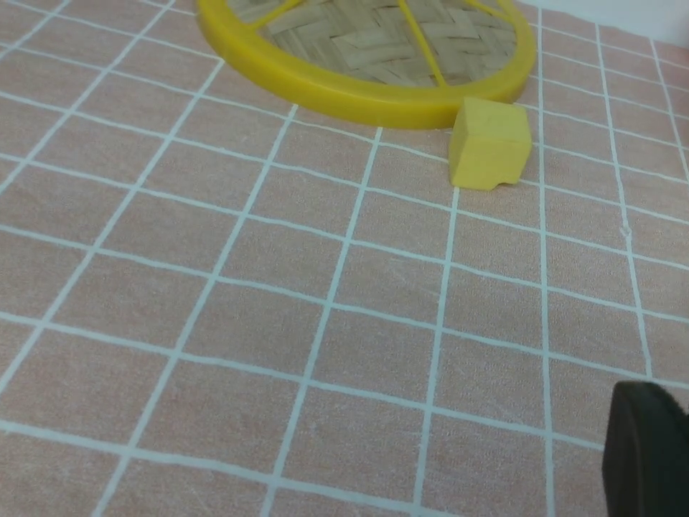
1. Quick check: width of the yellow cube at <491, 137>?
approximately 41 mm
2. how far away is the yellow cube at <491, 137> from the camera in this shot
approximately 326 mm
